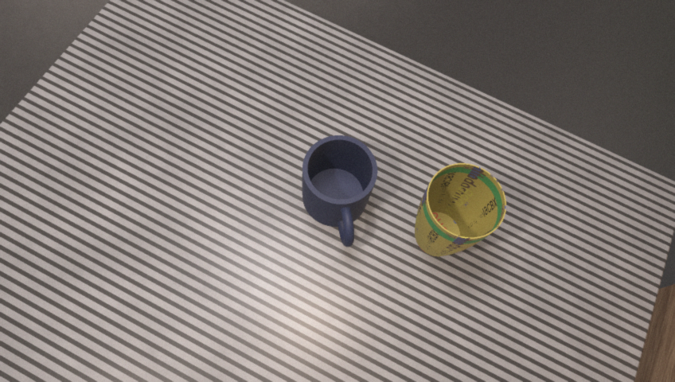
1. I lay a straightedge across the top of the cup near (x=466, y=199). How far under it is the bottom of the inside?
10 cm
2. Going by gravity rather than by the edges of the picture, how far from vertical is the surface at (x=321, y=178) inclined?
89°
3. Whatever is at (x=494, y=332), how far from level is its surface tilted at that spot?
0°
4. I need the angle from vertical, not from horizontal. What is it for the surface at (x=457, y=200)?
8°
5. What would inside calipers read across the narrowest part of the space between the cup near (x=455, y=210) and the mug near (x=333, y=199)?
5 cm
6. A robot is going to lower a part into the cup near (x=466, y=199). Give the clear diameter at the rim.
7 cm
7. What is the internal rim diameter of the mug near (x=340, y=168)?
6 cm
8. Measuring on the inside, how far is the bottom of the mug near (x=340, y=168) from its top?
7 cm
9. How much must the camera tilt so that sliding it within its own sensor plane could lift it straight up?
68°
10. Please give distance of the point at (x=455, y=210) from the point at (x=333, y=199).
15 cm
